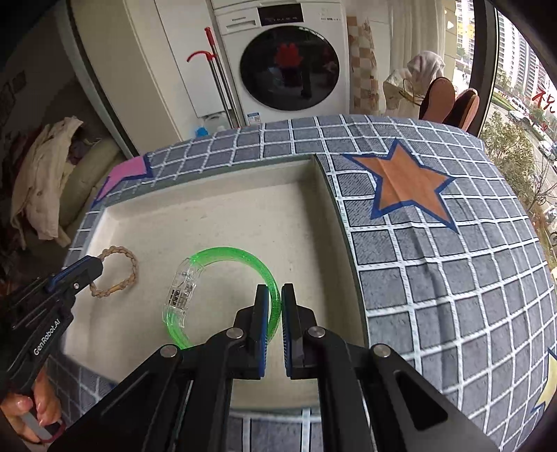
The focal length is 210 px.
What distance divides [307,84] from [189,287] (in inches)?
43.76

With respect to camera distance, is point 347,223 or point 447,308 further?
point 347,223

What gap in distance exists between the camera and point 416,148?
0.235 metres

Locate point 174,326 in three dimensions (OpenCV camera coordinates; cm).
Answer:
(-6.1, 5.6, 11.6)

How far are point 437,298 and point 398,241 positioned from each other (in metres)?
0.064

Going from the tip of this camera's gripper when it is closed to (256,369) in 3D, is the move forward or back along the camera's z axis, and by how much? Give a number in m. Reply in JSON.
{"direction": "back", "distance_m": 0.067}

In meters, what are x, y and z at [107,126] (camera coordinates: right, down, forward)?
(-0.812, -0.544, 0.707)

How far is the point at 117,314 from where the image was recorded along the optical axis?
0.562ft

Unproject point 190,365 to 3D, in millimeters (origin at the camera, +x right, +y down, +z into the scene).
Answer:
(-29, 45, 61)

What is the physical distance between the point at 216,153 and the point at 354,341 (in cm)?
29.1

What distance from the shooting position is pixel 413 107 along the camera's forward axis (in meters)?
0.574

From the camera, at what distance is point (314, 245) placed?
0.595 feet

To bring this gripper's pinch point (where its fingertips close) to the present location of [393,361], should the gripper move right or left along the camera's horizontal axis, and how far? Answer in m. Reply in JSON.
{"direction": "right", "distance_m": 0.040}

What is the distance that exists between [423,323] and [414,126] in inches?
12.27

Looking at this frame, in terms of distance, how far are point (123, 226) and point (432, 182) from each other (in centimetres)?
40.5

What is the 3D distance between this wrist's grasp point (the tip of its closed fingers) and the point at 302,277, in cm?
4.5

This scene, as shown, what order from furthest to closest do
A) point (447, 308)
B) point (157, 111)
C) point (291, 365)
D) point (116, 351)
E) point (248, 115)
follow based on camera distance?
point (248, 115)
point (157, 111)
point (116, 351)
point (447, 308)
point (291, 365)

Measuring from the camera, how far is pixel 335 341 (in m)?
0.069

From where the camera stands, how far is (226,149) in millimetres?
294

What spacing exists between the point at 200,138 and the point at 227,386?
365 millimetres

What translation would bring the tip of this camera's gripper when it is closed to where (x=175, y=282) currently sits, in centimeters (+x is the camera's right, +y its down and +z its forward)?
(-6.8, -0.6, 0.6)

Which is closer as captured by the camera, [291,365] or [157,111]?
[291,365]

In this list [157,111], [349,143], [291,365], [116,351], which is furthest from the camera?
[157,111]

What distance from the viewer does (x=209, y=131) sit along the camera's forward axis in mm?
1050

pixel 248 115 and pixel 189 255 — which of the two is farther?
pixel 248 115

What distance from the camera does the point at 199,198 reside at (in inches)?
9.26

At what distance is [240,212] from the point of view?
215 millimetres
